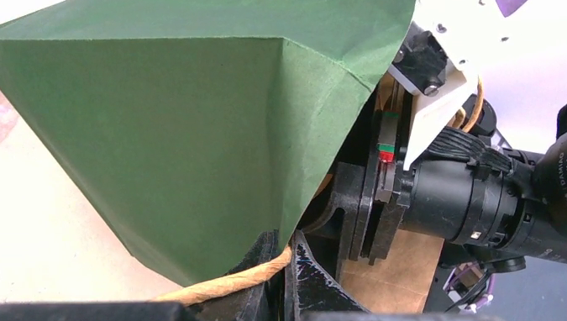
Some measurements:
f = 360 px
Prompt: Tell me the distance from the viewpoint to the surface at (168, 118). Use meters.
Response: About 0.154 m.

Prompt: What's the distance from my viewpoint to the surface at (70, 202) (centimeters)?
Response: About 34.7 cm.

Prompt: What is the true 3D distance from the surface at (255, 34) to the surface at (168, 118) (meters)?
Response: About 0.059 m.

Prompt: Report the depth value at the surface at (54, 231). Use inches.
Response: About 13.1 in.

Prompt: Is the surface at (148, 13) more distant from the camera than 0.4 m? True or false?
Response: False.

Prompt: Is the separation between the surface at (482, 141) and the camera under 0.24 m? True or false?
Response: True.

